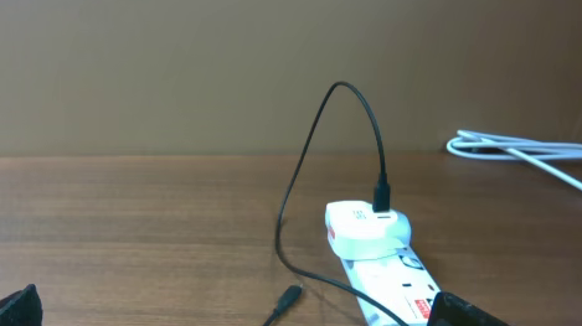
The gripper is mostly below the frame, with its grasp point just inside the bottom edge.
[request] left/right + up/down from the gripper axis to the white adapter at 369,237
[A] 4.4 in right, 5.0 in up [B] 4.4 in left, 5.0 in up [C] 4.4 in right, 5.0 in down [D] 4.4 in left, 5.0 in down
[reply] C
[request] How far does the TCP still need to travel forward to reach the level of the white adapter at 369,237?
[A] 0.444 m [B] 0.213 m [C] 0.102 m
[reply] B
